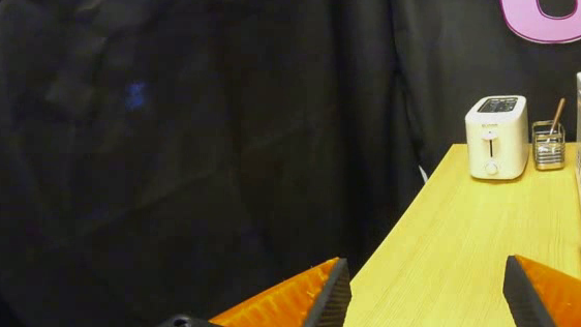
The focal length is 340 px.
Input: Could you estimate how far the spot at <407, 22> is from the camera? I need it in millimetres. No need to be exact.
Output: It's roughly 801 mm from the lens.
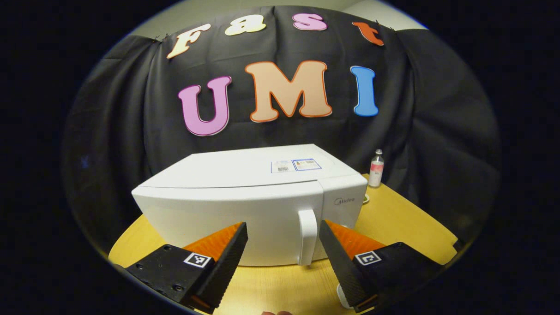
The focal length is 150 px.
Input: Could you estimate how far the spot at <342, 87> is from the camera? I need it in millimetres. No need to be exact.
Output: It's roughly 576 mm from the lens.
